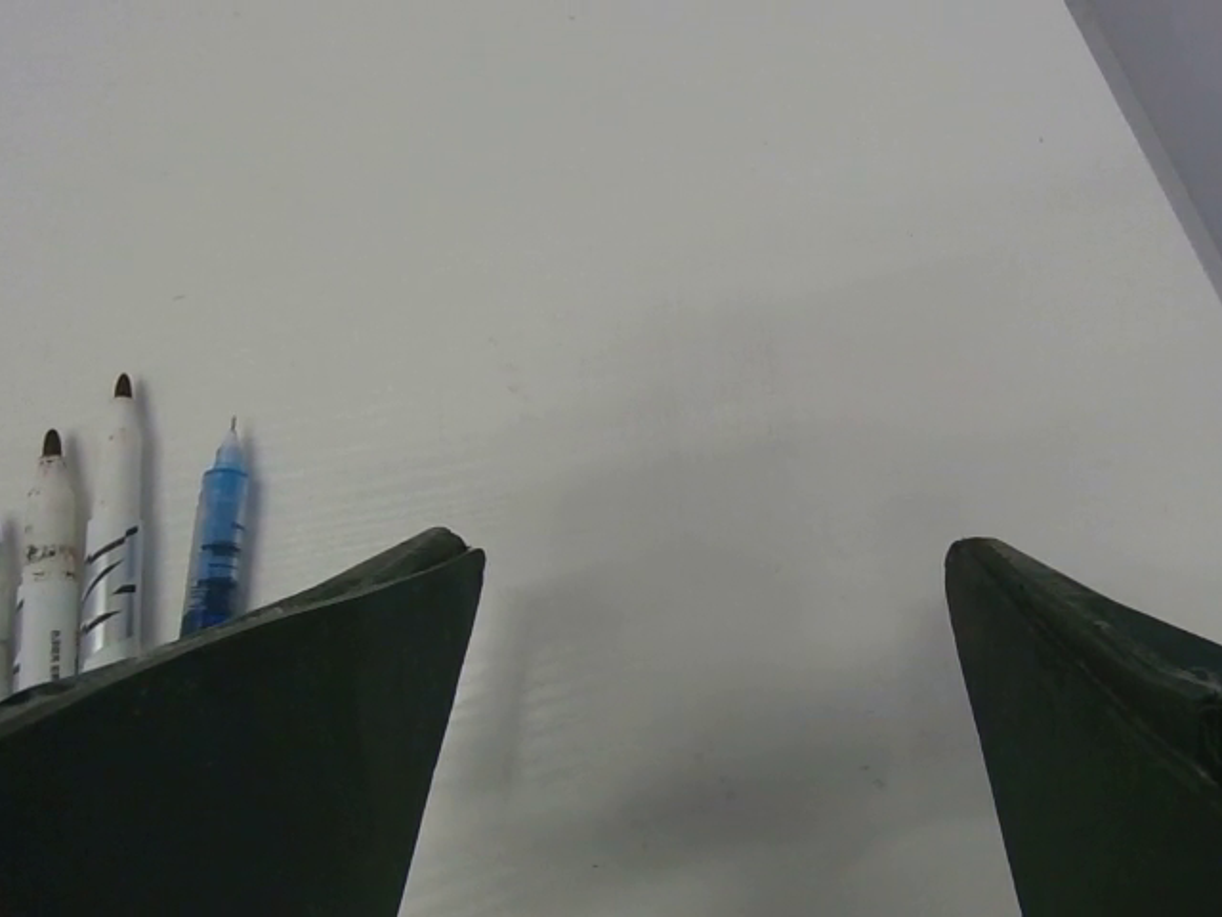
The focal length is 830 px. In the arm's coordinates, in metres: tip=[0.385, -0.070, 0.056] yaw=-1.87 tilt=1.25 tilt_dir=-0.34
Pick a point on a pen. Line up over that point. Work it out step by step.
Pen: at (113, 600)
Where the gripper would land: (682, 608)
Gap right in the picture ≈ -0.121 m
Gap up in the picture ≈ -0.004 m
Picture right, in the arm's axes = (cos(yaw), sin(yaw)) = (cos(-1.87), sin(-1.87)) = (-0.295, -0.956)
Picture up, in the arm's axes = (-sin(yaw), cos(yaw)) = (0.956, -0.295)
Move = gap right × picture right + gap up × picture up = -0.121 × (-0.295, -0.956) + (-0.004) × (0.956, -0.295) = (0.032, 0.117) m
Target = tip + move = (0.385, -0.070) + (0.032, 0.117) = (0.417, 0.047) m
Distance to move = √(0.032² + 0.117²) = 0.121 m
Lined up before moving (within 0.02 m)? 0.121 ≥ 0.02, so no
